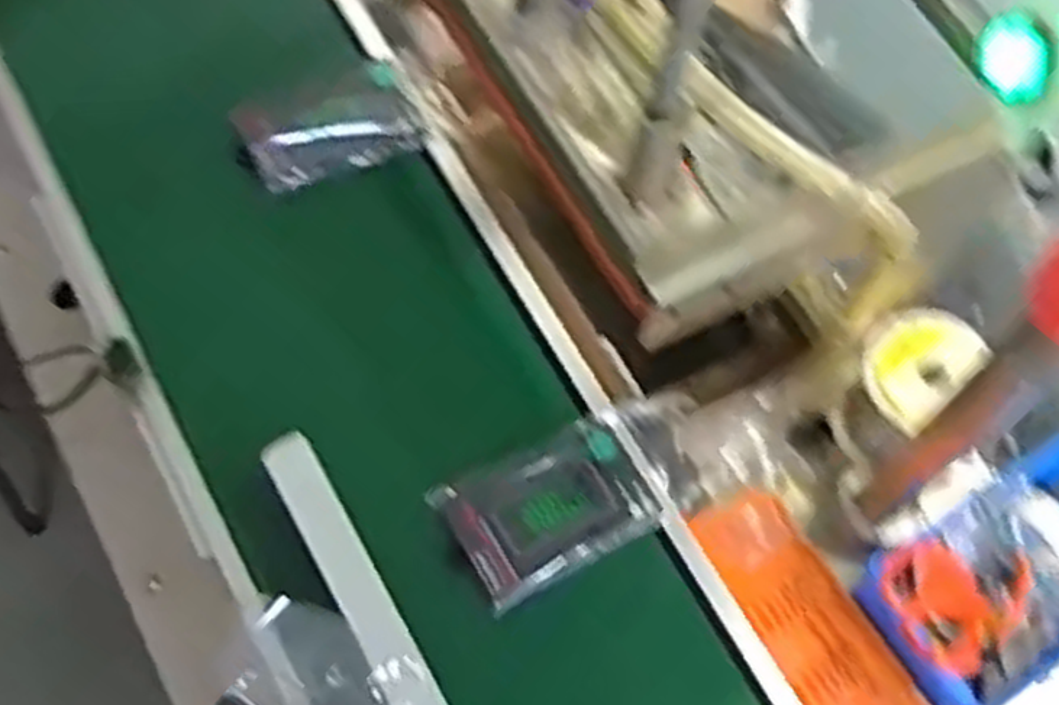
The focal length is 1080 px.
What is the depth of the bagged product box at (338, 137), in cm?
85.3
